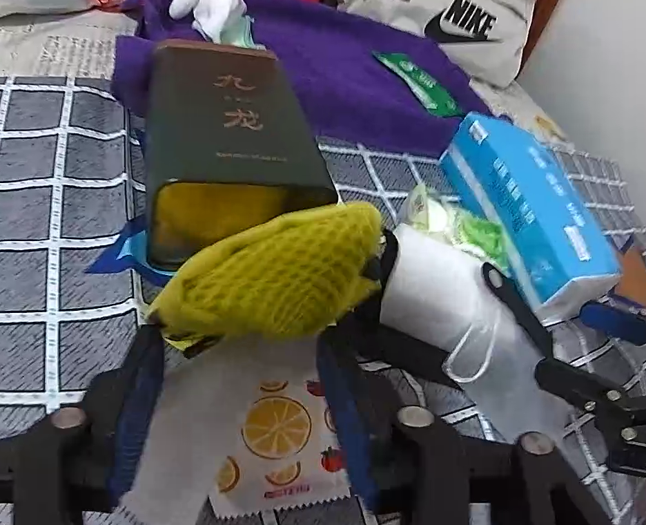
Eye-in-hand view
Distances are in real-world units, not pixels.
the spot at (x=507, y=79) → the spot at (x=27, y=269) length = 0.650 meters
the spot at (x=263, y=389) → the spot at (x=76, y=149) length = 0.167 meters
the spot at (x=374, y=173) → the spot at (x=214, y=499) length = 0.235 meters
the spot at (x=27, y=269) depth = 0.160 meters
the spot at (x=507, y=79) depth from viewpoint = 0.565 meters
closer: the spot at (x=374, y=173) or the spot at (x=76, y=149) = the spot at (x=76, y=149)
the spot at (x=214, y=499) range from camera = 0.139 meters
